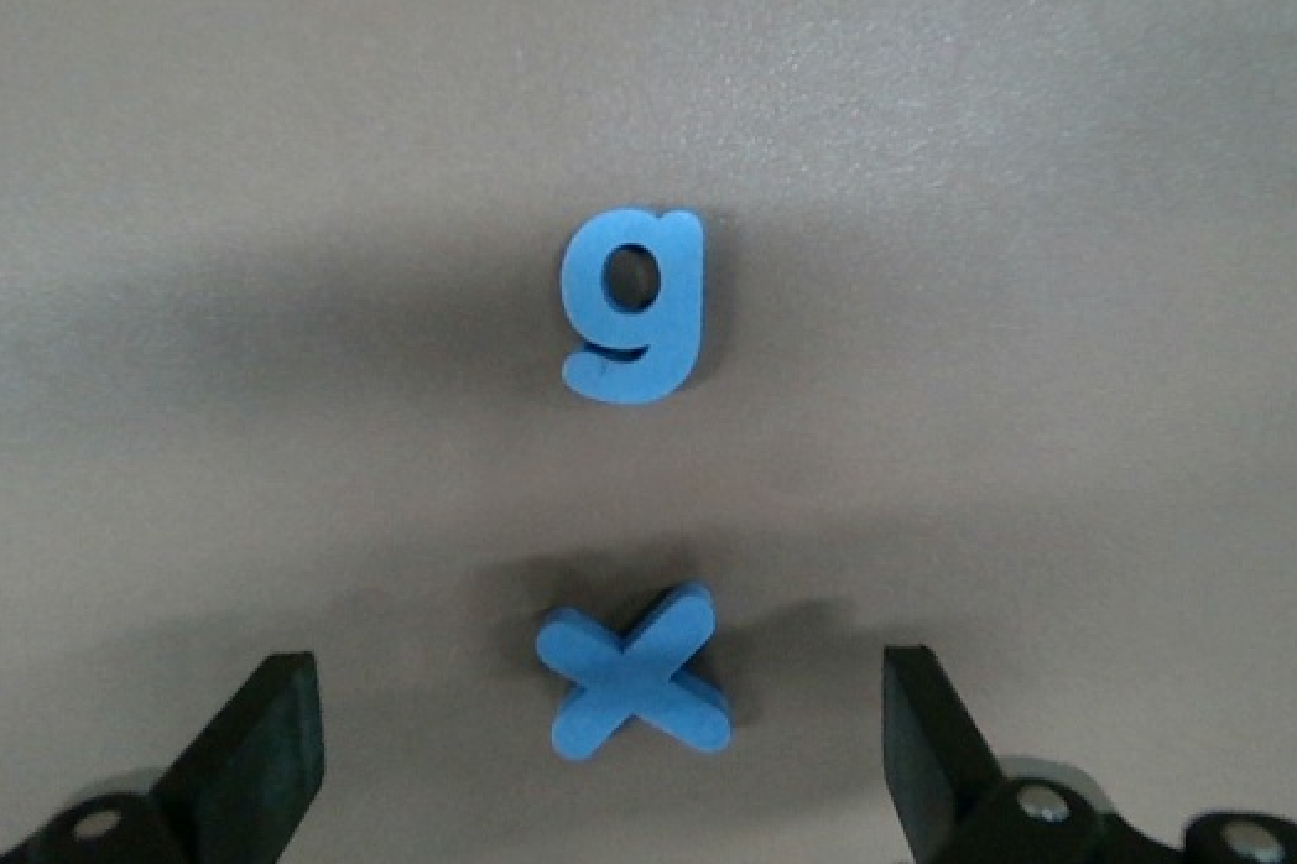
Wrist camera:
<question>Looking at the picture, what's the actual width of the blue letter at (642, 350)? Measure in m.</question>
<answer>0.022 m</answer>
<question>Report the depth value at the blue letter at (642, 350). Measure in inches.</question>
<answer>6.4 in</answer>
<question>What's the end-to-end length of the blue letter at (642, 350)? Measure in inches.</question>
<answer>1.3 in</answer>
